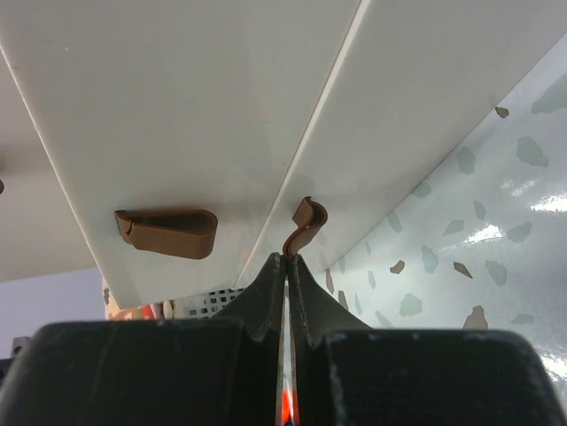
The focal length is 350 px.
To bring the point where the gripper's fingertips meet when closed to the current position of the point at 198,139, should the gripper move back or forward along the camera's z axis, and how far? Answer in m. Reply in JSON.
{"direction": "back", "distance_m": 0.044}

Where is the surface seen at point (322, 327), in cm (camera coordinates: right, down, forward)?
(0.7, 2.3, 7.2)

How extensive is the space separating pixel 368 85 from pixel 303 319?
72 mm

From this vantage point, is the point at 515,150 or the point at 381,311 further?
the point at 381,311

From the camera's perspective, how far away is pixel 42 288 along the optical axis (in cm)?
89.2

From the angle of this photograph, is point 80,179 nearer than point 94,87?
No

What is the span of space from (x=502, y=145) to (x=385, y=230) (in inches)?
3.32

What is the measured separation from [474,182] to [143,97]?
5.10 inches

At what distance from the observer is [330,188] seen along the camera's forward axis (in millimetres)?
156

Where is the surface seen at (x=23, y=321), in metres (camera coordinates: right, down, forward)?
(-0.664, 0.256, 0.856)

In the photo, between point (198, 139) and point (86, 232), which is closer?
point (198, 139)

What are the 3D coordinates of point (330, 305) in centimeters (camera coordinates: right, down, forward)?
(1.0, 2.2, 8.9)

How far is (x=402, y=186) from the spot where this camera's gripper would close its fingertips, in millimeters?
70

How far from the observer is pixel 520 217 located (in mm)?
129

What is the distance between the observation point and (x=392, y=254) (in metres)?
0.201

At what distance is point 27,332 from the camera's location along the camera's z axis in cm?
85.2

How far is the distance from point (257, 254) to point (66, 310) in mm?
921

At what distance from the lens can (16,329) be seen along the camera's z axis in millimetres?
845

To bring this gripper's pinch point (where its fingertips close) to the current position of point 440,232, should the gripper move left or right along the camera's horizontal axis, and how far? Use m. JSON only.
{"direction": "right", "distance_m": 0.073}

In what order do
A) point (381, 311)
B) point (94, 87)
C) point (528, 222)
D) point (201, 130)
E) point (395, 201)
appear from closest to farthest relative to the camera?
point (94, 87) < point (201, 130) < point (528, 222) < point (395, 201) < point (381, 311)

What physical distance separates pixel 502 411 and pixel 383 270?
187 mm

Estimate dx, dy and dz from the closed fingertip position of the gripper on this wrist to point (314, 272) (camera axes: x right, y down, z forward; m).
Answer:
(0.020, 0.025, 0.126)

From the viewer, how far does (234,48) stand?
82mm

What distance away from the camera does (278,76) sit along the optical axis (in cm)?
9.3

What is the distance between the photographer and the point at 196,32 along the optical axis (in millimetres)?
76

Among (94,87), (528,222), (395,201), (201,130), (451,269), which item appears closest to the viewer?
(94,87)

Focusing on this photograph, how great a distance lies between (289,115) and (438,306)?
0.124m
